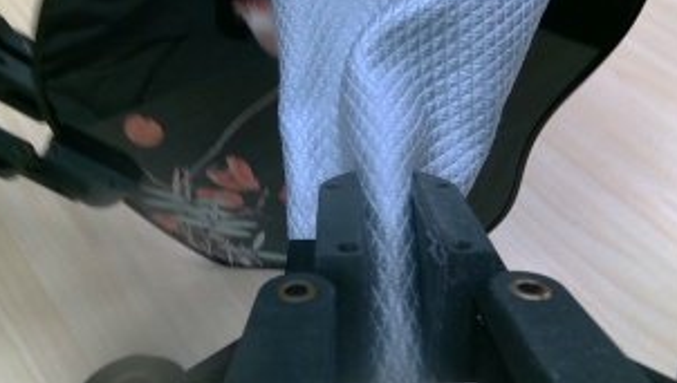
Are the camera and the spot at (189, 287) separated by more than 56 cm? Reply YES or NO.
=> NO.
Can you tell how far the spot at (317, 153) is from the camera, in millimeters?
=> 115 mm.
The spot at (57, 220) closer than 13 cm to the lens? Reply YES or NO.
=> NO.
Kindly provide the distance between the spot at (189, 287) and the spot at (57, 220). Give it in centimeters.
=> 9.7 cm.
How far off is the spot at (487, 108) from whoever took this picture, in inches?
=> 4.3 in.
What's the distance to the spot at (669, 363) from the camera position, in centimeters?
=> 26.0 cm.
